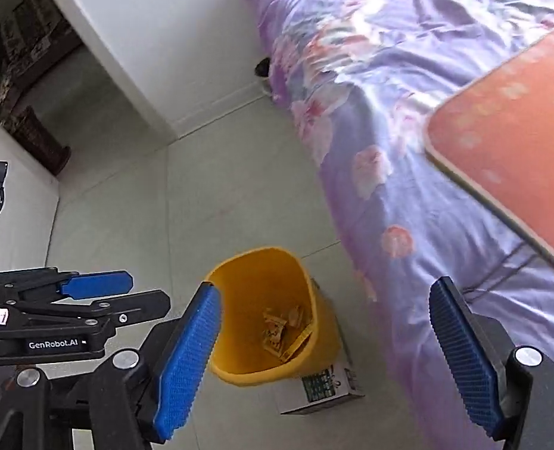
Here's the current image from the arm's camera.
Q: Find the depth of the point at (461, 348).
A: about 8cm
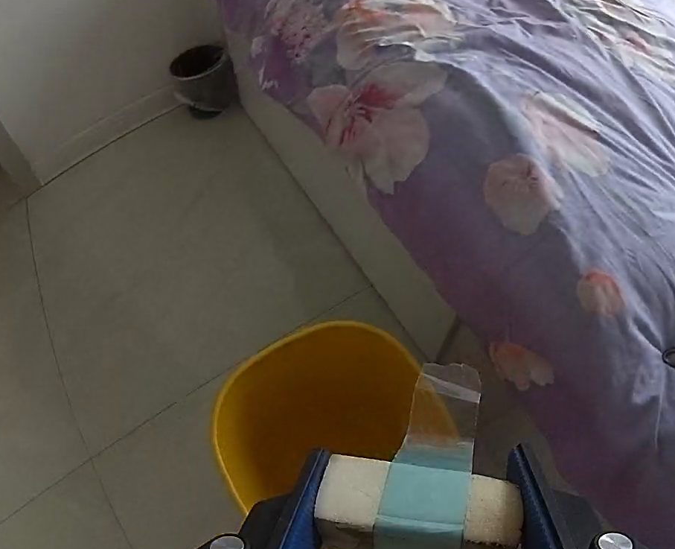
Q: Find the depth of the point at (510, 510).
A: about 9cm
